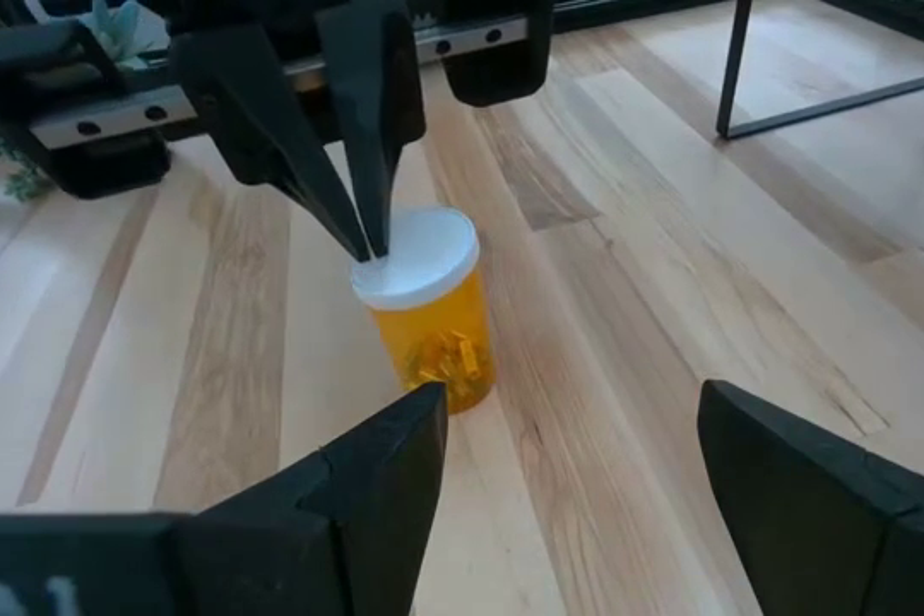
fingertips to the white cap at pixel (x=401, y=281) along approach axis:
7.3 cm
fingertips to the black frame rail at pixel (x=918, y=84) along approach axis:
31.9 cm
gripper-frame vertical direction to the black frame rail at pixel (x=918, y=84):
up
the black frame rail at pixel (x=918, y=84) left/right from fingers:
26.4 cm to the right
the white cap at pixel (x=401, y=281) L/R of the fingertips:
left
